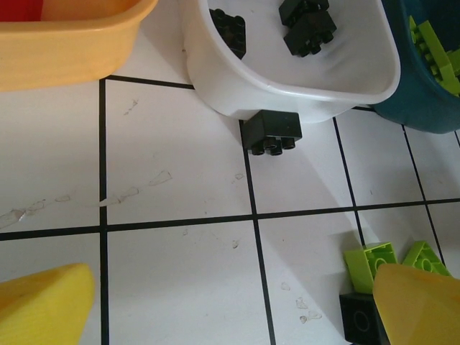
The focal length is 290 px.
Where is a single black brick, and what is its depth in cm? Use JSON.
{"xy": [272, 131], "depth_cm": 19.2}
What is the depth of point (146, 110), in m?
0.193
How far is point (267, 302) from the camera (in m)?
0.190
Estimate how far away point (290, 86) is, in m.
0.163
